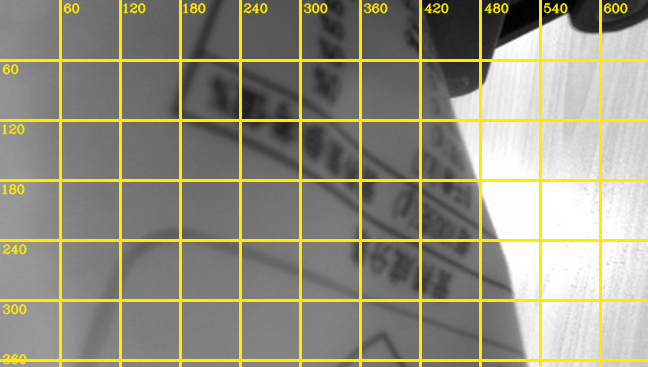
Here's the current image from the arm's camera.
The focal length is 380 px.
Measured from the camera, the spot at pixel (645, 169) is 13.4 cm away.
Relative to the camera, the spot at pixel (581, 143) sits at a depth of 16.6 cm.
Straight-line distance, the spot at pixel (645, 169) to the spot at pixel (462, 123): 16.6 cm.
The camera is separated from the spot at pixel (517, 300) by 20.2 cm.
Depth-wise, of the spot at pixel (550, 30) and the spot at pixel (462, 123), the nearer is the spot at pixel (550, 30).
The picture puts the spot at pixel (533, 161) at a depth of 20.0 cm.
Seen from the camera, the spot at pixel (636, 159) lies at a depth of 13.7 cm.
